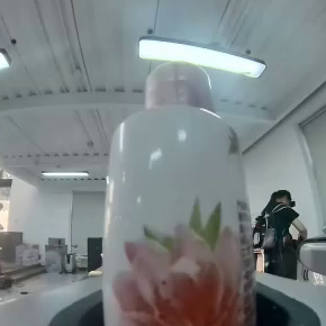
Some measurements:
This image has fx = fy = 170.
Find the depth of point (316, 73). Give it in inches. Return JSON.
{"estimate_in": 64.4}
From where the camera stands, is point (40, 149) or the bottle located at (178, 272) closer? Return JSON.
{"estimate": "bottle located at (178, 272)"}
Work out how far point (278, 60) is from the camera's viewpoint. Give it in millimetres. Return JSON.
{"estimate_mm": 1629}
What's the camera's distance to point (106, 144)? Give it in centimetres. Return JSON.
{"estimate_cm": 348.0}
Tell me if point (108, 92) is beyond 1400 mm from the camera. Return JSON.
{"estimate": true}
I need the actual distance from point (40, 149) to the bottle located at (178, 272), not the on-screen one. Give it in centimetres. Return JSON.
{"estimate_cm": 435.8}
